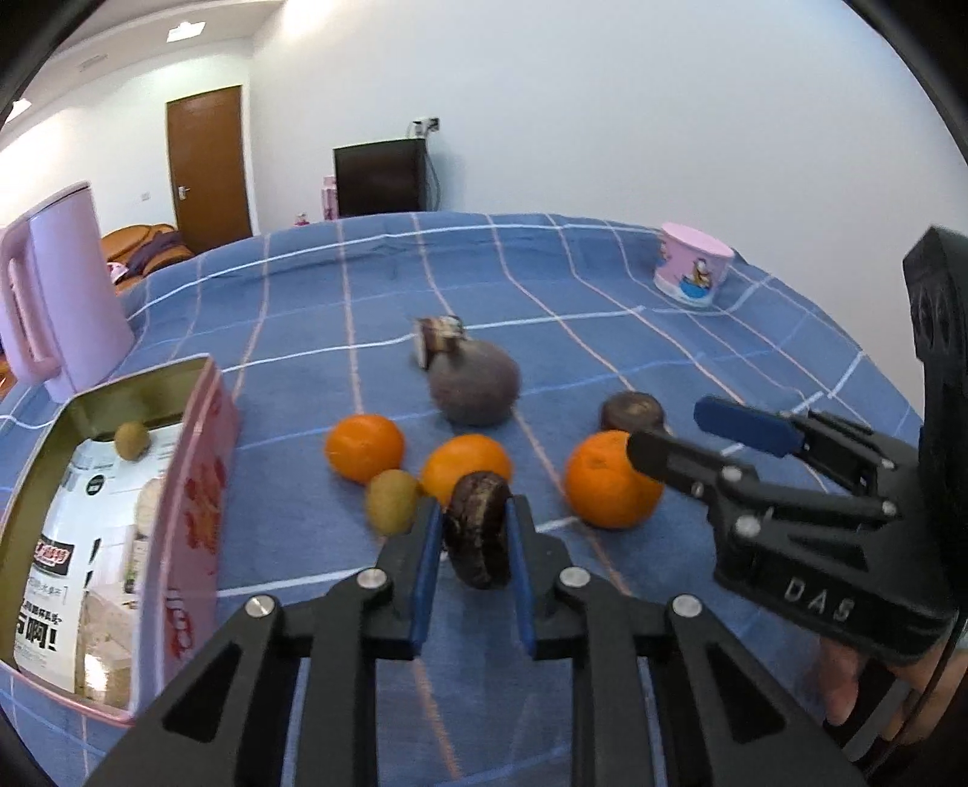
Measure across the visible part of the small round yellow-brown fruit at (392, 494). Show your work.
True size ≈ 2.8 cm
Opposite edges: (381, 535), (399, 469)
Size in the image = √((399 - 381)² + (535 - 469)²) = 68 px
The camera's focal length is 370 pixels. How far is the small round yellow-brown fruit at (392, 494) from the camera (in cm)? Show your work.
Distance from the camera = focal length · true size / size in the image = 370 · 2.8 / 68 = 15.2 cm
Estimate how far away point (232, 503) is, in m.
0.156
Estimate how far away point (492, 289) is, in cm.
36.3
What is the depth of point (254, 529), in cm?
14.6
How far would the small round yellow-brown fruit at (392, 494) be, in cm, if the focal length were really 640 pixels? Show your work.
Distance from the camera = focal length · true size / size in the image = 640 · 2.8 / 68 = 26.4 cm
